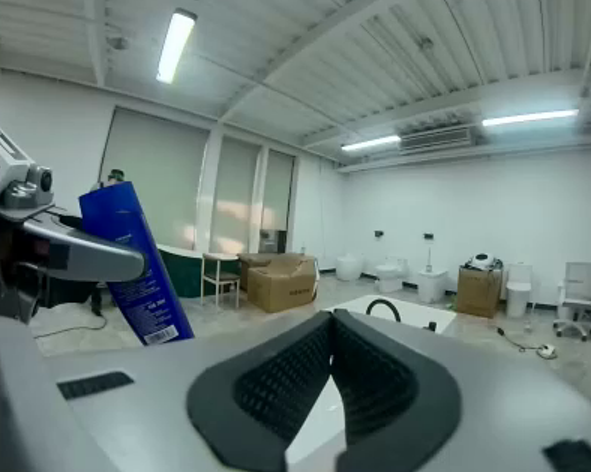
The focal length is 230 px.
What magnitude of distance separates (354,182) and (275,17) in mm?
4114

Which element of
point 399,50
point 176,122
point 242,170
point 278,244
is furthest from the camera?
point 278,244

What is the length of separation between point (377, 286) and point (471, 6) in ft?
14.224

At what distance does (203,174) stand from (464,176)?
4.552 meters

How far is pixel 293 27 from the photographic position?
157.5cm

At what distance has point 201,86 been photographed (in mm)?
2743

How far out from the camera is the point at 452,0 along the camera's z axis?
2.899ft

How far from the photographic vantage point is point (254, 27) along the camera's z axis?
1.615 meters

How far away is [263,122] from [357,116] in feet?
5.647

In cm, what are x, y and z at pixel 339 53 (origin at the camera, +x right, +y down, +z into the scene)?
(39.4, -188.2, 184.9)

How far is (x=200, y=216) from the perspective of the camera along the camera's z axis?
3.755 meters

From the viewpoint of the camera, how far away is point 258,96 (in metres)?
2.926

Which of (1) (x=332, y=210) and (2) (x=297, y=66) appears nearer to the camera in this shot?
(2) (x=297, y=66)

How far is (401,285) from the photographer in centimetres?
402.6

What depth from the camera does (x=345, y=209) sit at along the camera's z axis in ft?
17.759

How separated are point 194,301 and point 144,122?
2869 millimetres

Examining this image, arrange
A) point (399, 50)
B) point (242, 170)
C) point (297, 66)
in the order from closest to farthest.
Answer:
point (399, 50) < point (297, 66) < point (242, 170)

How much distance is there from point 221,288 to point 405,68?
3831mm

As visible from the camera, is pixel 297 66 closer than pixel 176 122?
Yes

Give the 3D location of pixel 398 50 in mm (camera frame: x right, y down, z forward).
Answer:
(957, -1827, 1617)

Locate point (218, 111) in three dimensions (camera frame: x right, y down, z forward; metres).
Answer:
(-1.345, -1.998, 3.386)

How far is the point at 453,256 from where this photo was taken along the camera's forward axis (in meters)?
3.388

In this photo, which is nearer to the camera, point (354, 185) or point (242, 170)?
point (242, 170)
